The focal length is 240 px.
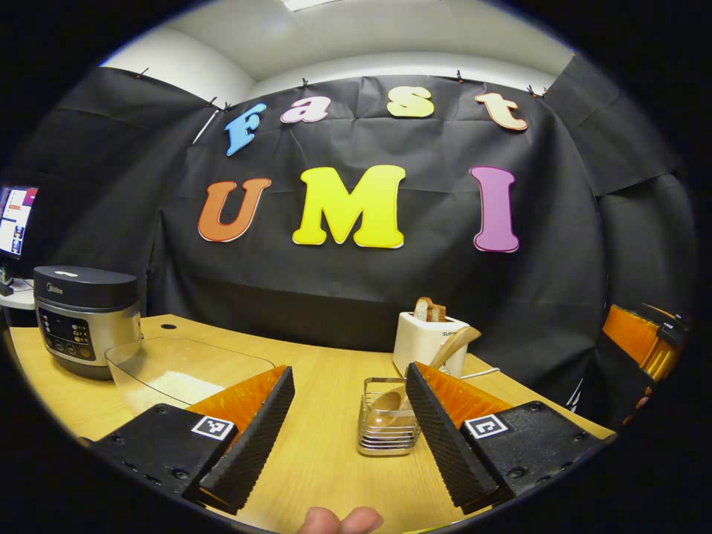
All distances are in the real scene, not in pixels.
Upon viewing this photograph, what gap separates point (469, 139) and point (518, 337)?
695 millimetres

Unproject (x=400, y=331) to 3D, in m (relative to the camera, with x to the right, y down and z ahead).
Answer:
(0.106, 0.174, 0.537)

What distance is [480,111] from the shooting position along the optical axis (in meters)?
0.566

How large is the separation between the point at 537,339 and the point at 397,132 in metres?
0.829

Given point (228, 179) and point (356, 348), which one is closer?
point (356, 348)

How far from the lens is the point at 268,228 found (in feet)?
2.263

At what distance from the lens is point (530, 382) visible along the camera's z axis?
0.449m

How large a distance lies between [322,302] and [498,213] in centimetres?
57.3

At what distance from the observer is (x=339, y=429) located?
258 mm

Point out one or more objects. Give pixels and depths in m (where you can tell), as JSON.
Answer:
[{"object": "monitor", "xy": [14, 222]}, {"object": "rice cooker", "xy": [86, 319]}, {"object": "wooden table", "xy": [327, 460]}, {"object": "white toaster", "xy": [427, 341], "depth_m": 0.402}, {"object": "clear bowl", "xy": [138, 360]}, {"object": "wire chopstick holder", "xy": [389, 426]}]

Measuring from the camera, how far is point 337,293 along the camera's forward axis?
628 mm

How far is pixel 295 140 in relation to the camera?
726mm

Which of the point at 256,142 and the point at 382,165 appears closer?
the point at 382,165

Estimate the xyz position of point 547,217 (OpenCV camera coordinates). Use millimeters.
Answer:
(594, -175, 536)

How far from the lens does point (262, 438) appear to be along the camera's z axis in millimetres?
70

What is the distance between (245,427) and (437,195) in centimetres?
66.2

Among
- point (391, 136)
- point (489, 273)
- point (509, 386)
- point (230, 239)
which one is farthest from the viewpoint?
point (230, 239)

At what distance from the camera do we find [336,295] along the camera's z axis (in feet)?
2.064
